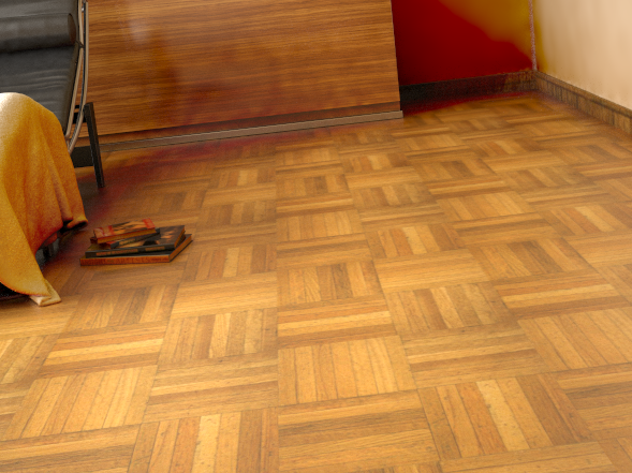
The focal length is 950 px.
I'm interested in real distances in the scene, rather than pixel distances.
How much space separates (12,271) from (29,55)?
4.85 feet

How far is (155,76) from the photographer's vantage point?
4442 millimetres

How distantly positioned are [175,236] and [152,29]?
1.83 meters

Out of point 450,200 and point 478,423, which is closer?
point 478,423

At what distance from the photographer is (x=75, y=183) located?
10.5ft

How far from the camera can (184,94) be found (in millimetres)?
4472

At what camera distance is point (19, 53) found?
3.71 meters

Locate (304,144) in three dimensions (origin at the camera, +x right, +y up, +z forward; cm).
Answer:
(-5, 41, 420)

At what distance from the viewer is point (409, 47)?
16.0 ft

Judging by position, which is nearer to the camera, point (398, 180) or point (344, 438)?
point (344, 438)

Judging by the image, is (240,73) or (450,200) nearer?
(450,200)

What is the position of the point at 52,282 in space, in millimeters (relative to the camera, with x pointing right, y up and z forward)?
(-739, -126, 2703)

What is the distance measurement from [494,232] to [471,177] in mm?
650

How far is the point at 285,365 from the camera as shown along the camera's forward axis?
6.58 feet

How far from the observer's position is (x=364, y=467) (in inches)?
62.9

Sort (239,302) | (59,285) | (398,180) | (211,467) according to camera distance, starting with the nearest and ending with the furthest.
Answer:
(211,467), (239,302), (59,285), (398,180)

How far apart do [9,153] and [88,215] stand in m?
0.80

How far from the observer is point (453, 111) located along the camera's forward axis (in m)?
4.59

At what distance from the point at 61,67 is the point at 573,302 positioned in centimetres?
230

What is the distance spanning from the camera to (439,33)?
4.88 metres

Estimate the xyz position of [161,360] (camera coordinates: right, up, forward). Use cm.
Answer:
(-33, -26, 210)

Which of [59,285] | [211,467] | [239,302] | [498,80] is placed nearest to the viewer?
[211,467]

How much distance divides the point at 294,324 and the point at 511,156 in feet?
5.38
